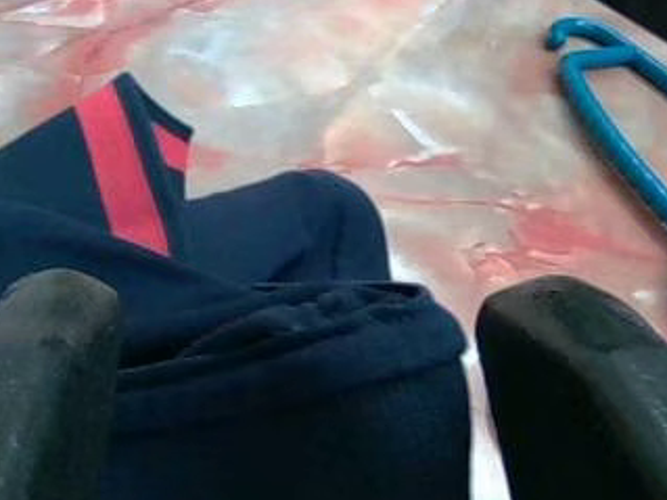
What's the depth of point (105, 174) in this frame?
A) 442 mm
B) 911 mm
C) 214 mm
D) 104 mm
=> C
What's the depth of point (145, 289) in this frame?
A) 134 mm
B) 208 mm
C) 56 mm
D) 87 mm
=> A
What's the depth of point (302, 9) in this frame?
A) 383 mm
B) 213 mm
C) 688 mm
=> A
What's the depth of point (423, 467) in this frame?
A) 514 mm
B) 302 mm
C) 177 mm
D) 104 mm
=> D
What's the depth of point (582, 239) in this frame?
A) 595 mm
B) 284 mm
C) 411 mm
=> B
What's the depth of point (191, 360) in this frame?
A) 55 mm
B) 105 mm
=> B
